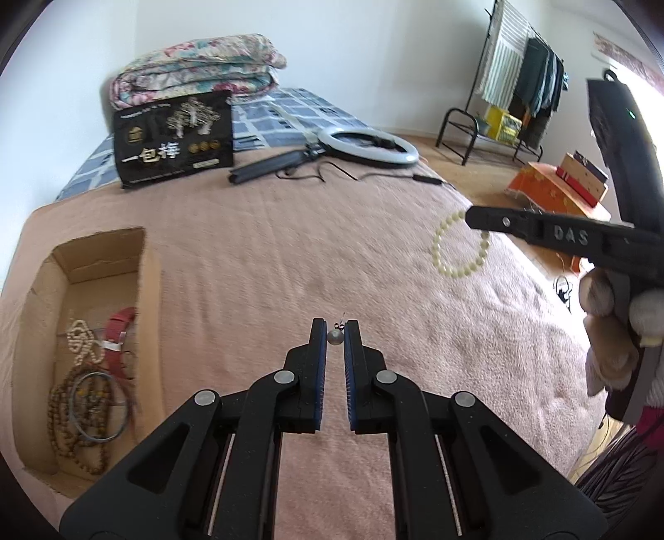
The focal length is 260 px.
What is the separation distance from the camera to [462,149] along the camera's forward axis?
188.1 centimetres

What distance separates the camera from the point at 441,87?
5.311 ft

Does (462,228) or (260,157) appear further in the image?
(260,157)

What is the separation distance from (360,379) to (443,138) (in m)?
2.392

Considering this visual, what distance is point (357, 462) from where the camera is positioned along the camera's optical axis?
6.15 inches

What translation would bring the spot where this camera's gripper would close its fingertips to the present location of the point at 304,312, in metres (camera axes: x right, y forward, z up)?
(-0.028, 0.120, -0.016)

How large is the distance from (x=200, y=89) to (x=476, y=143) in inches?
92.33

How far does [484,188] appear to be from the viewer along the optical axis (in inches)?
55.37

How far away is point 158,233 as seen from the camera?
11.61 inches

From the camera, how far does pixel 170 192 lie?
361mm

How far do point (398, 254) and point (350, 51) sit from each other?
161.4cm

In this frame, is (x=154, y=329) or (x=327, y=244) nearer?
(x=154, y=329)

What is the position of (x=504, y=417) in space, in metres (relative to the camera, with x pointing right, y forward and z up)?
(0.179, 0.185, -0.163)

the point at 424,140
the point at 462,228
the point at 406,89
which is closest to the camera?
the point at 462,228

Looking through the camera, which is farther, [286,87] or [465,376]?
[286,87]

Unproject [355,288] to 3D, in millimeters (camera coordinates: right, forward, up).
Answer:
(24, 281, -30)

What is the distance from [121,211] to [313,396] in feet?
1.443

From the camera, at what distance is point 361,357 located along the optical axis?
0.091m

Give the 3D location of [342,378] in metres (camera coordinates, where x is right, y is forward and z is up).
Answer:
(0.008, 0.207, -0.102)

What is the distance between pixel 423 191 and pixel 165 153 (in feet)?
1.622

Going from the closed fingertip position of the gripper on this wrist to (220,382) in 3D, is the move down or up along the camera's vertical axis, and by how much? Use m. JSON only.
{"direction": "down", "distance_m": 0.068}

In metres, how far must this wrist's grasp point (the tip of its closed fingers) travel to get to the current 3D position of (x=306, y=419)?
0.066

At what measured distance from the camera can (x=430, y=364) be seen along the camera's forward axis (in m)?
0.228

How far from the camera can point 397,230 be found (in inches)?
14.40

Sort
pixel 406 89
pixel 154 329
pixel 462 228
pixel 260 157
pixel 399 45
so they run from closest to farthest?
pixel 154 329, pixel 462 228, pixel 260 157, pixel 399 45, pixel 406 89

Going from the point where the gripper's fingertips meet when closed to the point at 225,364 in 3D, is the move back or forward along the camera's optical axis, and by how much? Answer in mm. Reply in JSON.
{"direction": "forward", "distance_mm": 68}

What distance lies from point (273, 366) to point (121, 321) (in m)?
0.136
